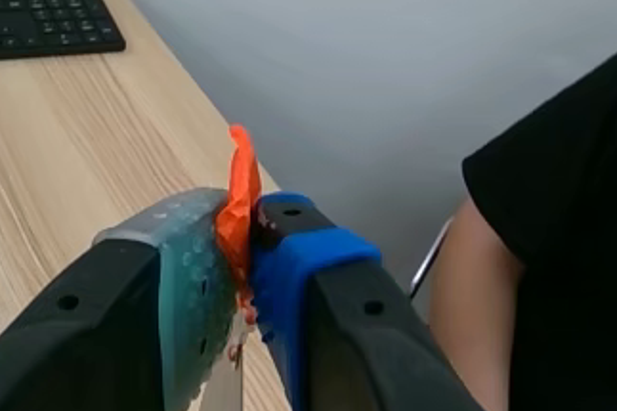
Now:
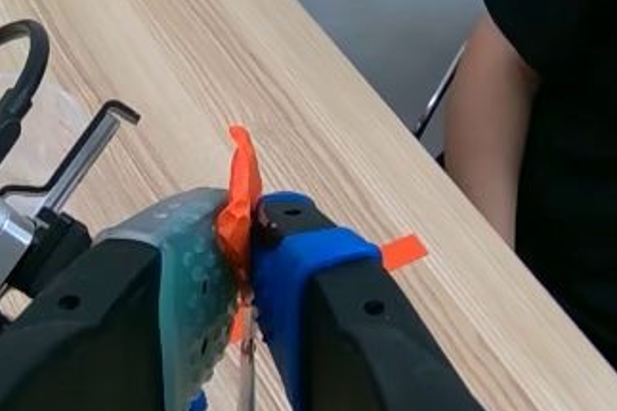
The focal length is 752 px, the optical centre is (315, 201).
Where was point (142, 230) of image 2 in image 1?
on the gripper
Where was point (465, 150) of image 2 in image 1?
[452, 341]
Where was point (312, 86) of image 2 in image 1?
hidden
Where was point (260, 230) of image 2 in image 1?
on the gripper
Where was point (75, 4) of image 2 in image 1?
[50, 198]
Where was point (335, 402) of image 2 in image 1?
on the gripper
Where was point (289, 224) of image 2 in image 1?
on the gripper
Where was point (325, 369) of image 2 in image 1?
on the gripper
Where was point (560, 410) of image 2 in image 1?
out of view
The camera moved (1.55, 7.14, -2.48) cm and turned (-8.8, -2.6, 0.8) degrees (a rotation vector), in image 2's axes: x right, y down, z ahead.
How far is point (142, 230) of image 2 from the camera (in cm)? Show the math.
Same point in image 1: it moves with the camera, so can't triangulate
Depth by eye ≈ 10.8 cm
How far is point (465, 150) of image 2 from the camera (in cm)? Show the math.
Same point in image 1: (452, 341)
Lens distortion: small
With the camera's turn undone = (452, 341) rotated by (8.8, 2.6, -0.8) degrees = (486, 223)
Shift in y = 223 - 150 = 73 px
Pixels from centre = 223 - 201 = 22 px
Depth = (focal length · move down - pixels from centre · move ahead) / shift = (752 · 7.14 - 22 · (-2.48)) / 73 = (5369.28 - (-54.56)) / 73 = 5423.84 / 73 = 74.3 cm
